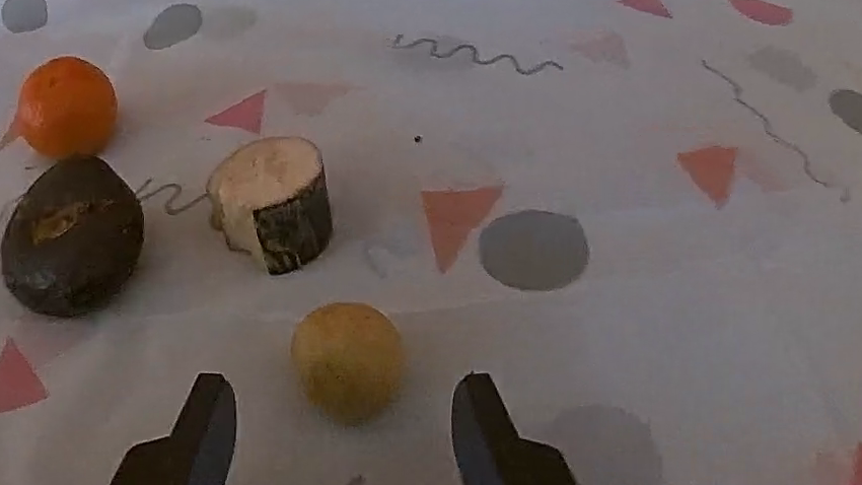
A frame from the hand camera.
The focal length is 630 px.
If a divider were set up midway between the dark avocado and the small yellow fruit at (x=349, y=362), which compartment would the dark avocado end up in, from the camera's view: left or right?
left
If a person has spotted the small yellow fruit at (x=349, y=362), is looking leftward in the picture the right advice for finding the dark avocado?
yes
Scanning the photo bottom row first and moving up, which gets encountered later, the small yellow fruit at (x=349, y=362) or the dark avocado?
the dark avocado
